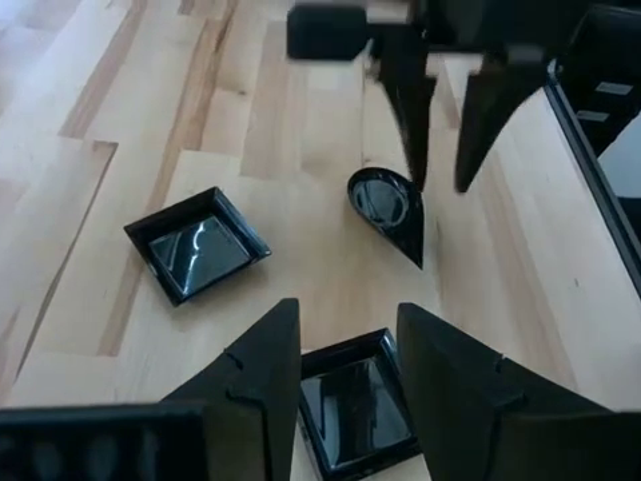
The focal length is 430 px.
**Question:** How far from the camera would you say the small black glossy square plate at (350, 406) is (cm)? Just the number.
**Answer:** 22.0

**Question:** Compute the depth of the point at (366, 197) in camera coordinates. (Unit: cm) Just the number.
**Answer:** 30.0

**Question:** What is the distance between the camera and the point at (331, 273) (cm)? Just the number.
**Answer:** 27.2

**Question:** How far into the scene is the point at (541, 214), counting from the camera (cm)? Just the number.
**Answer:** 33.4

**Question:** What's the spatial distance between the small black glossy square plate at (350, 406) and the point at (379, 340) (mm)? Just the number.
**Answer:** 39

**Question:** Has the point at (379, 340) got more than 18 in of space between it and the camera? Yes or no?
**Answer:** No.

